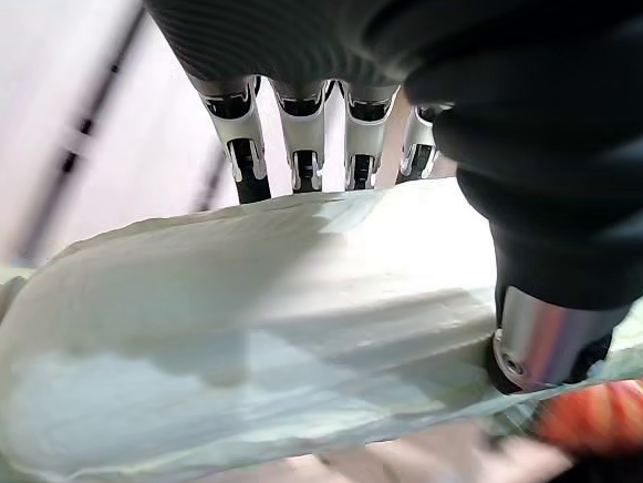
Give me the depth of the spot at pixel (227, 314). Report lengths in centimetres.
8.7
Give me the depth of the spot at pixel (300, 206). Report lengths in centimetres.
11.4
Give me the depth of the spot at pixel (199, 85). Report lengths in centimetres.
10.2
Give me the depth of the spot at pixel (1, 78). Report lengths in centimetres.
16.1
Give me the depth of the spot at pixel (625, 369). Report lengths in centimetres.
9.2
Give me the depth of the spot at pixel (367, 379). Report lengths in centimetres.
9.8
